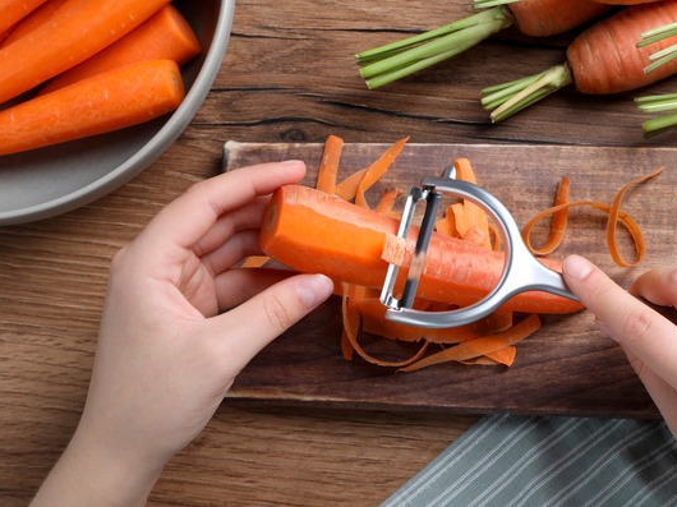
Operator: Does the width of the vegetable peeler at (509, 279) exceed 0.092 m? Return a boolean.
Robot: false
Operator: Quick question, how long is the orange carrot shaving at (480, 345)? Round it.
Robot: ~0.07 m
Operator: What is the real-world size of the carrot at (363, 242) at its longest? Round it.
Robot: ~0.16 m
Operator: open gripper how much for the carrot at (363, 242)? Round it.
Robot: ~0.03 m
